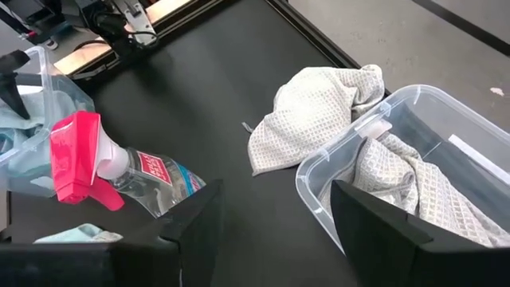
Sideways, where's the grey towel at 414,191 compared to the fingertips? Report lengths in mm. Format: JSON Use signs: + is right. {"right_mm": 158}
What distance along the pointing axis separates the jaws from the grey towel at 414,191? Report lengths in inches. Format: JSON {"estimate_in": 6}
